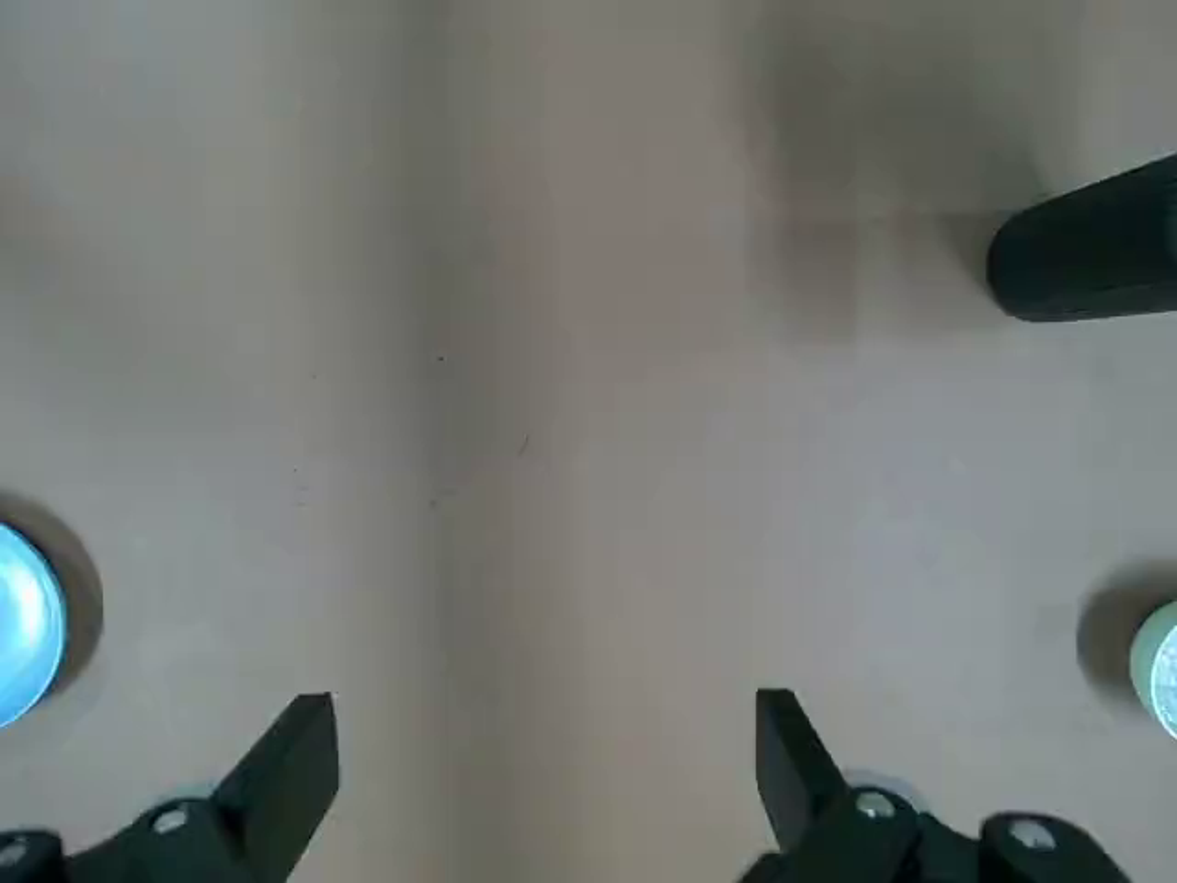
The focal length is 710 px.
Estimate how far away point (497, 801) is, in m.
0.63
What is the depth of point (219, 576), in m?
0.60
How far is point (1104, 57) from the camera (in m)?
0.58
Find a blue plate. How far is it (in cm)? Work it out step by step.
Location: (30, 593)
Edges: (33, 545), (33, 705)
Size in pixels = 705 - 545 = 160 px
True size ≈ 13.2 cm
Depth = focal length * true size / size in pixels = 710 * 13.2 / 160 = 58.6 cm
